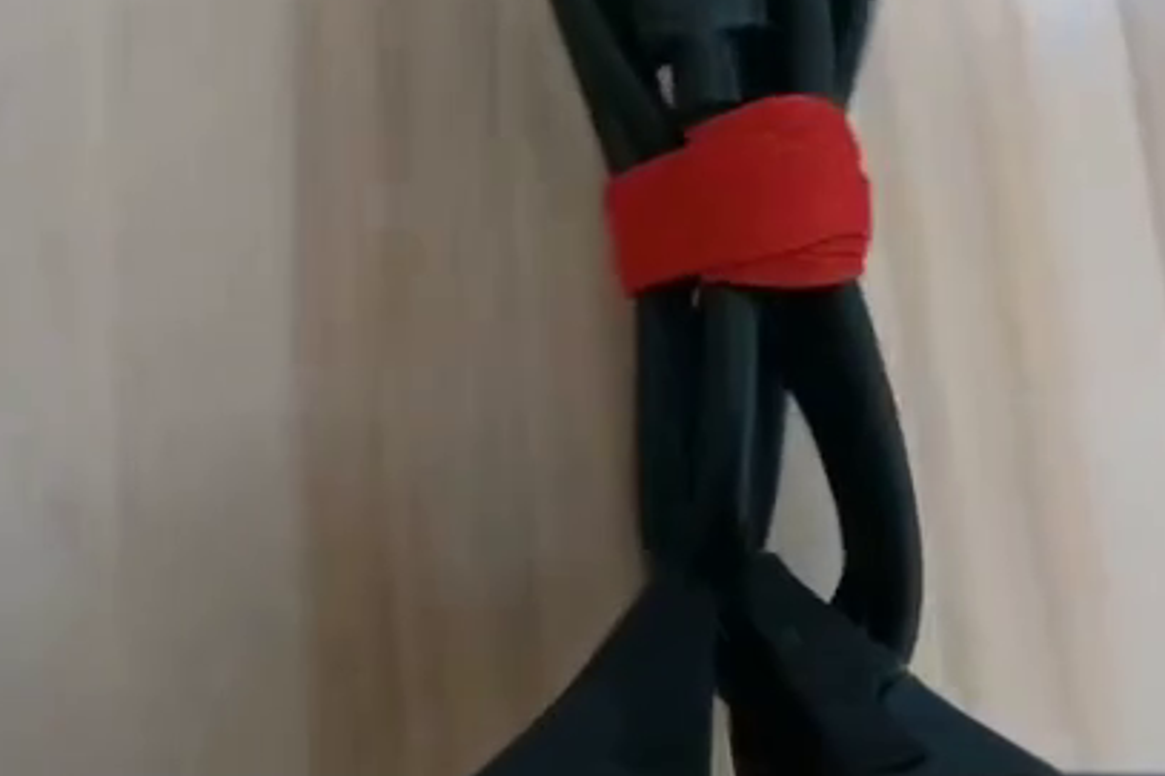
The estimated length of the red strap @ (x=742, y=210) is 2.8 centimeters.
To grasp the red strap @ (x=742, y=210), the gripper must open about 1.8 centimeters.
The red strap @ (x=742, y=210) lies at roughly 9.7 centimeters from the camera.
